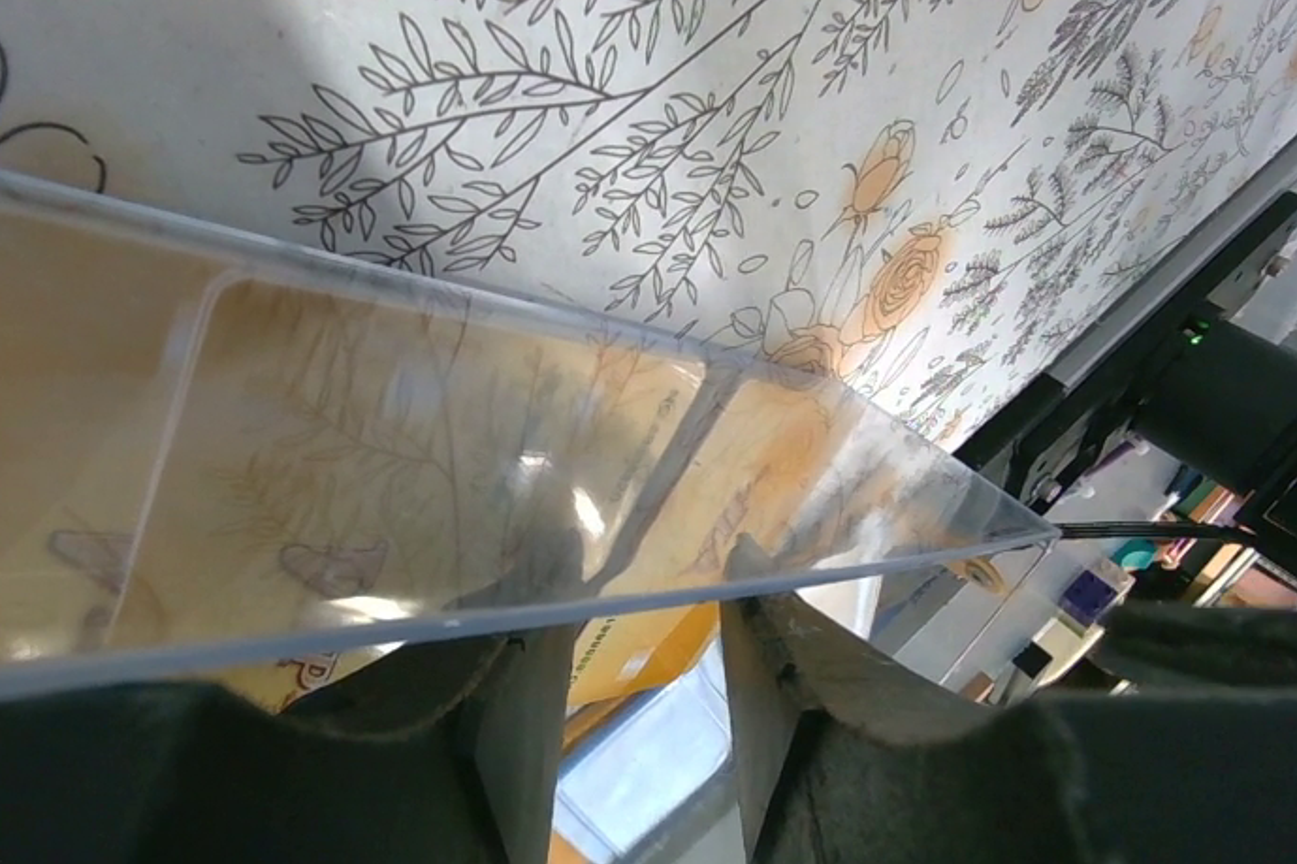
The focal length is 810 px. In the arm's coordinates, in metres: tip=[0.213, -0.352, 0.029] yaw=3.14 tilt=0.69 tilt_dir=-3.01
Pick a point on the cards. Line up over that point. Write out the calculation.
Cards: pixel (40, 422)
Where the gripper would land: (599, 511)
Offset right in the picture ≈ -0.067 m
Offset up in the picture ≈ 0.062 m
Picture right, in the arm's axes = (cos(yaw), sin(yaw)) = (cos(3.14), sin(3.14)) = (-1.000, 0.002)
Picture up, in the arm's axes = (-sin(yaw), cos(yaw)) = (-0.002, -1.000)
Move = offset right · picture right + offset up · picture up = -0.067 · (-1.000, 0.002) + 0.062 · (-0.002, -1.000) = (0.067, -0.062) m
Target = tip + move = (0.213, -0.352) + (0.067, -0.062) = (0.280, -0.414) m
Length of the move = √(0.067² + (-0.062)²) = 0.091 m
Lined up already (within 0.02 m)? 0.091 ≥ 0.02, so no
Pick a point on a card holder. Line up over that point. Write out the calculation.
Card holder: pixel (416, 480)
Where the gripper would land: (599, 511)
Offset right in the picture ≈ -0.031 m
Offset up in the picture ≈ 0.028 m
Picture right, in the arm's axes = (cos(yaw), sin(yaw)) = (cos(3.14), sin(3.14)) = (-1.000, 0.002)
Picture up, in the arm's axes = (-sin(yaw), cos(yaw)) = (-0.002, -1.000)
Move = offset right · picture right + offset up · picture up = -0.031 · (-1.000, 0.002) + 0.028 · (-0.002, -1.000) = (0.031, -0.028) m
Target = tip + move = (0.213, -0.352) + (0.031, -0.028) = (0.244, -0.380) m
Length of the move = √(0.031² + (-0.028)²) = 0.042 m
Lined up already (within 0.02 m)? 0.042 ≥ 0.02, so no
